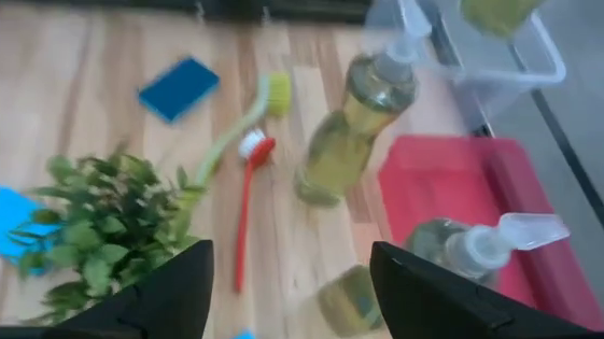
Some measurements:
- If objects in the photo were listed from top to bottom, which of the bottle at pixel (471,249) or the red brush at pixel (257,144) would come earlier?
= the red brush
- Suppose the picture were reflected as in a mirror. Where would the gripper sit relative to the bottle at pixel (471,249), left or right?
= right
- Claim one: the bottle at pixel (471,249) sits left of the red brush at pixel (257,144). Claim two: the bottle at pixel (471,249) sits right of the red brush at pixel (257,144). Which claim is false, the first claim or the second claim?
= the first claim
